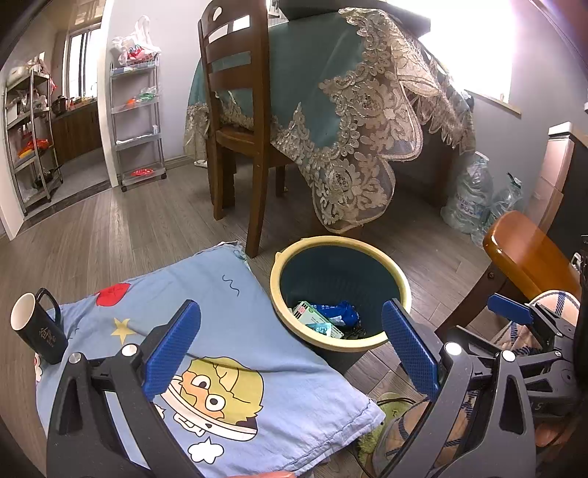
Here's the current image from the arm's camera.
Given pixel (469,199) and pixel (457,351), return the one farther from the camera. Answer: pixel (469,199)
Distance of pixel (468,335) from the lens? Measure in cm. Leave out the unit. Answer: 10.9
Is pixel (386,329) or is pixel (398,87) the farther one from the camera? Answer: pixel (398,87)
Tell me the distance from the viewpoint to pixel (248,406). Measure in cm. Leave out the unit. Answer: 23.2
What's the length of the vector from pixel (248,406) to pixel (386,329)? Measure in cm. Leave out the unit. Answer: 23.8
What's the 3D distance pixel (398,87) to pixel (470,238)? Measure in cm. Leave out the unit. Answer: 121.2
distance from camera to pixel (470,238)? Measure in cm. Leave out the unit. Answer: 104.0
